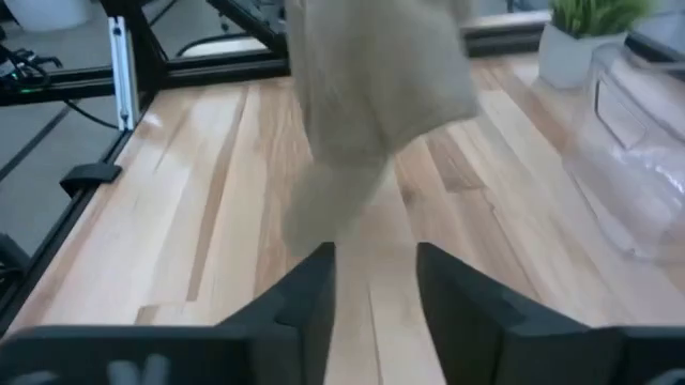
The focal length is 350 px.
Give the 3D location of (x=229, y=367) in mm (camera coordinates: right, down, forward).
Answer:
(-12, 18, 36)

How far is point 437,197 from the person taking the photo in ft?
1.081

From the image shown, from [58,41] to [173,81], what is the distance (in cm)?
377.6

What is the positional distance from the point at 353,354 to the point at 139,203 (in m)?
0.263

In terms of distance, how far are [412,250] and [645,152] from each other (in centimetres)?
17.5

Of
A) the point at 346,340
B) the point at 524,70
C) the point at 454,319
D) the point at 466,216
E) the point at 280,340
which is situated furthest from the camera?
the point at 524,70

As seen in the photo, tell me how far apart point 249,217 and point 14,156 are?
2.356 meters

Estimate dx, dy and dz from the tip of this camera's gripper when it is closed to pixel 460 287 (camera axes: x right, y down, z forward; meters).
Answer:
(0.014, 0.001, -0.035)

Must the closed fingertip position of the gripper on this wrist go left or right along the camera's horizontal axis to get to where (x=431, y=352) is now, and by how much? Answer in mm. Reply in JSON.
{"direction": "right", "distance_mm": 47}

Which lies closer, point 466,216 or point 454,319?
point 454,319

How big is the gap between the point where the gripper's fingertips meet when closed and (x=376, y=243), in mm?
188

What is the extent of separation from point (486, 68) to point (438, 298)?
0.514 meters

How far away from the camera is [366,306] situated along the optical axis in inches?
10.00

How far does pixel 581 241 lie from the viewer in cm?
28.3

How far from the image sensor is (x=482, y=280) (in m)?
0.078

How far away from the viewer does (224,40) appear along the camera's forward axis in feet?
2.089

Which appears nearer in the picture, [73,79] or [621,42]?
[621,42]

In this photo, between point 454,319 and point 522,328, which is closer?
point 522,328

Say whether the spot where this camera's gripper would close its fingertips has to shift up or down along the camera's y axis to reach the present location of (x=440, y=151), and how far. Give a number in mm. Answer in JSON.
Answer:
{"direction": "up", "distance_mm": 66}

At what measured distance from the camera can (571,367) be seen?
0.143 ft

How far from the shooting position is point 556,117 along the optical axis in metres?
0.413

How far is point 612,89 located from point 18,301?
1.617 ft

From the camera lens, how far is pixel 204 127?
44.8 cm

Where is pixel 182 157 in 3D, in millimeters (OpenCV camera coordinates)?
(-187, -43, 402)

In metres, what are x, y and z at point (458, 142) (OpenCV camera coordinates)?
(0.129, -0.058, 0.390)

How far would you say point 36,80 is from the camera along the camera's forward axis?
0.538m

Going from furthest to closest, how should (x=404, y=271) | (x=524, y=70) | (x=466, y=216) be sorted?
(x=524, y=70) > (x=466, y=216) > (x=404, y=271)
